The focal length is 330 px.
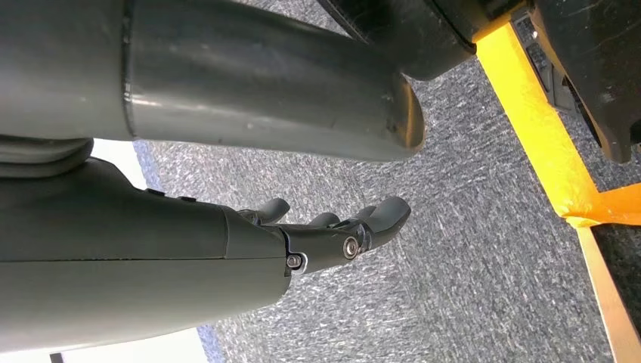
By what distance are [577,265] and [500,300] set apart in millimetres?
147

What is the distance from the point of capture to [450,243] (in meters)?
0.668

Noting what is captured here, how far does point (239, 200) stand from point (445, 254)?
630 mm

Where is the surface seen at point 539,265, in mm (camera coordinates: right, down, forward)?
(397, 144, 582)

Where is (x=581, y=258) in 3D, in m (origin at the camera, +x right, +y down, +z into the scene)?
(0.445, 0.123, 0.546)

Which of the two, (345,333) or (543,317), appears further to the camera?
(345,333)

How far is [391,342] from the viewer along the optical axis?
782 millimetres

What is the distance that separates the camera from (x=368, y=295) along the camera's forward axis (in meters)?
0.804

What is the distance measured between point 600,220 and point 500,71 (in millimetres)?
293

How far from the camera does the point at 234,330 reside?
1.158 meters

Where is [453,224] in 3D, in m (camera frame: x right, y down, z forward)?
(0.273, 0.079, 0.658)

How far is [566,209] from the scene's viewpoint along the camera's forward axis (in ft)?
1.789

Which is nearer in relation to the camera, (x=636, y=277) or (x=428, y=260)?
(x=636, y=277)

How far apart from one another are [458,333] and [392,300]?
0.152 m

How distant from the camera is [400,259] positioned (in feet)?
2.427

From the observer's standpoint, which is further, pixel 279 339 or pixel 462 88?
pixel 279 339

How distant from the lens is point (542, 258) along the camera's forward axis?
1.895 ft

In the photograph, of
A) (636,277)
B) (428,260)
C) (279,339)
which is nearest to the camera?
(636,277)

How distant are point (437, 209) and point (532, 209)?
0.548 ft

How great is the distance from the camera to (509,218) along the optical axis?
1.960 ft

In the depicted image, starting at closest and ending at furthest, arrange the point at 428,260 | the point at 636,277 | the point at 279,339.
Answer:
the point at 636,277 → the point at 428,260 → the point at 279,339

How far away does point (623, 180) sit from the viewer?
1.647 ft

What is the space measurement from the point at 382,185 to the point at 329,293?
34.2 cm
